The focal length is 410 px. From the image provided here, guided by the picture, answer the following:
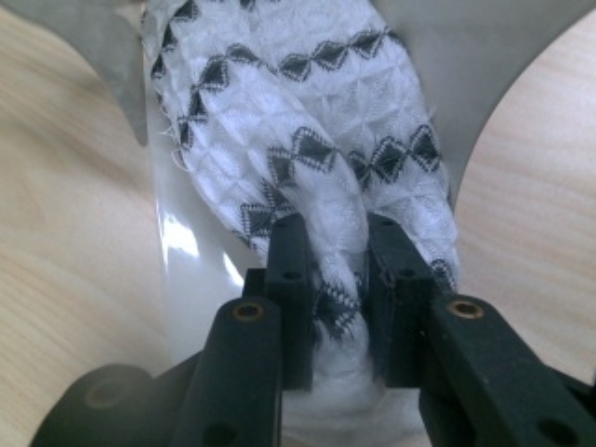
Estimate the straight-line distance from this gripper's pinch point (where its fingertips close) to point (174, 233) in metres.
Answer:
0.057

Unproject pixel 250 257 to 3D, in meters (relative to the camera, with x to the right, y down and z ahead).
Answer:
(-0.014, 0.010, 0.117)

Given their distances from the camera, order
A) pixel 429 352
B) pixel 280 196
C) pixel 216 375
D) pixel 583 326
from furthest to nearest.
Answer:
pixel 583 326
pixel 280 196
pixel 429 352
pixel 216 375

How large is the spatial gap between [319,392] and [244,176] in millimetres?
56

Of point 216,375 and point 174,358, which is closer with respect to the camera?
point 216,375

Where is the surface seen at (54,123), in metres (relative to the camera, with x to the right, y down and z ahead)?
(-0.099, -0.041, 0.164)

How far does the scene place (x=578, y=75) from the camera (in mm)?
170

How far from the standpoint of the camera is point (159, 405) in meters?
0.058

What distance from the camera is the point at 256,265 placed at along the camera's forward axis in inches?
4.53

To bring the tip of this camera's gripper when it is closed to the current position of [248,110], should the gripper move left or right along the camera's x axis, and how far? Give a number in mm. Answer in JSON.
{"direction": "left", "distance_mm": 21}

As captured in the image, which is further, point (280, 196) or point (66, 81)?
point (66, 81)

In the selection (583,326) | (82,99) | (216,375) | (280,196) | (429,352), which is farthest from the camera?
(82,99)

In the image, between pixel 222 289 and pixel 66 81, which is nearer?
pixel 222 289

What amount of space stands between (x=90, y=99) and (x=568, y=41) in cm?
21.0

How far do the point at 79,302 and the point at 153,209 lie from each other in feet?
0.128

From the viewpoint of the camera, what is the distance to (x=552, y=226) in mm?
140

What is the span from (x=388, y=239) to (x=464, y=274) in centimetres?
4.8

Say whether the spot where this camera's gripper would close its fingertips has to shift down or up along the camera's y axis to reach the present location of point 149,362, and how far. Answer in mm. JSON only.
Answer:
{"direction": "down", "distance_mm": 36}

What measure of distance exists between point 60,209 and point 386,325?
0.126 m

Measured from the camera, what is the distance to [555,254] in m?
0.135

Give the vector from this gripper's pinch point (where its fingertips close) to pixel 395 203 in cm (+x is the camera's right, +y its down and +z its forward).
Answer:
(2.2, -1.2, 1.1)

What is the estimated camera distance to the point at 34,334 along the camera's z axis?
0.126 m

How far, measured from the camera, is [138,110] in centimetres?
15.7

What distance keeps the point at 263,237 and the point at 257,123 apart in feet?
0.095

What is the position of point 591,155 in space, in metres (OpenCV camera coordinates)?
(0.111, -0.026, 0.152)

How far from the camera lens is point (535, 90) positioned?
16.7 centimetres

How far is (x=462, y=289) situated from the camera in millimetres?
124
